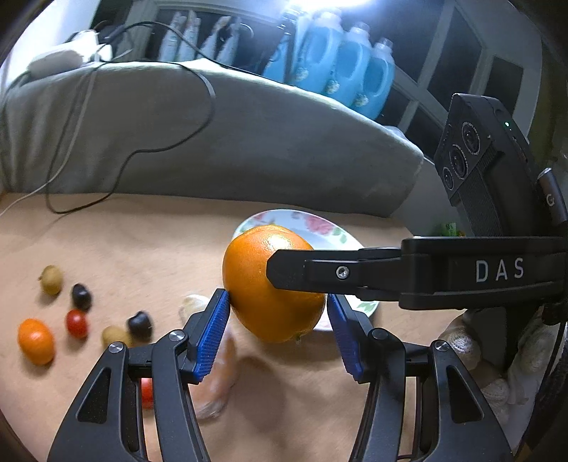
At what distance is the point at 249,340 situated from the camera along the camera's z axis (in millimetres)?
179

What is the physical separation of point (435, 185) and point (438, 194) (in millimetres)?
48

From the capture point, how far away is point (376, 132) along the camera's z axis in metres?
0.32

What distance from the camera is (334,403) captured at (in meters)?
0.14

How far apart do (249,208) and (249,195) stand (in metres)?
0.02

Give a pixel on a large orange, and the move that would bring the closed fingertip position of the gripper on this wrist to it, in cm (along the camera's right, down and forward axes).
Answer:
[269, 284], offset (-0.5, -1.1, -2.2)

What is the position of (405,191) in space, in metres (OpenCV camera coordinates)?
(0.276, -0.099, 0.415)

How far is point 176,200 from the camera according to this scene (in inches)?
11.46

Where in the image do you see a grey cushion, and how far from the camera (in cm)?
[248,141], 27.8 cm

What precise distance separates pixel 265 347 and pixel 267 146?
253 millimetres

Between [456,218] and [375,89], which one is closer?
[375,89]

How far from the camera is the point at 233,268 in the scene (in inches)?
4.62

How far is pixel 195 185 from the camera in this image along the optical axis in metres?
0.30

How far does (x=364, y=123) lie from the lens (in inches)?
11.89

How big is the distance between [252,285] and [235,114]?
231 mm

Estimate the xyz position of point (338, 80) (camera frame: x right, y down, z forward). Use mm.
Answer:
(158, -422, 466)

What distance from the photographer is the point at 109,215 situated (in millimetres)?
223

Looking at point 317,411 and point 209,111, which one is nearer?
point 317,411

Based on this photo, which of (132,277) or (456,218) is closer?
(132,277)
